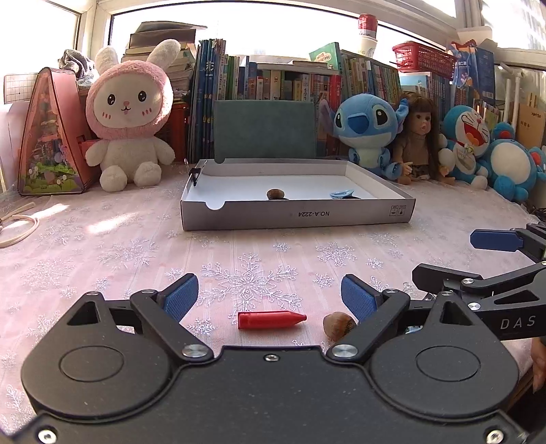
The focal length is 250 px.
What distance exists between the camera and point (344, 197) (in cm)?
36.5

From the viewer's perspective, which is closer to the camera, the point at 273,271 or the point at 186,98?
the point at 273,271

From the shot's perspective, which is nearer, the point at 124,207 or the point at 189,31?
the point at 124,207

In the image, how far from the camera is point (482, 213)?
0.388m

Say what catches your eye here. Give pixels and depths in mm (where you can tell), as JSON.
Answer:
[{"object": "tabletop", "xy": [102, 246], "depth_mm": 228}, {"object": "small brown nut", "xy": [338, 324], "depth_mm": 148}, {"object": "doll", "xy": [420, 137], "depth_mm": 530}, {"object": "blue plush toy", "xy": [367, 132], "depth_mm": 481}, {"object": "flat grey box", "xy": [297, 213], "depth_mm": 284}, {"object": "blue hair clip", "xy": [342, 195]}]

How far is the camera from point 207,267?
0.217 metres

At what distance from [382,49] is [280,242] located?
0.805m

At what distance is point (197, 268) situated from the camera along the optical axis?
0.214m

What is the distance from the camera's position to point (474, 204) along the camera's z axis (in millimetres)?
427

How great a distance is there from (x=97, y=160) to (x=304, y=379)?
0.473 metres

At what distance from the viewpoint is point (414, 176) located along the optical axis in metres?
0.553

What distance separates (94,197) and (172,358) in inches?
15.65

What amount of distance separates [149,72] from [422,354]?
47.8 cm

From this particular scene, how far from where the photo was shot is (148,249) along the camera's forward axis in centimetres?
23.3

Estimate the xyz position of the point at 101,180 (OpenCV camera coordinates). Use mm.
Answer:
(-292, -60, 365)

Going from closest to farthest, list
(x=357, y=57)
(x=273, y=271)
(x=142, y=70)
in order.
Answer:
(x=273, y=271), (x=142, y=70), (x=357, y=57)

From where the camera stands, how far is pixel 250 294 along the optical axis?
0.629 ft

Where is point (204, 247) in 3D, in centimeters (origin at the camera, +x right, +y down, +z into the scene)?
(-6.6, 3.1, 24.5)
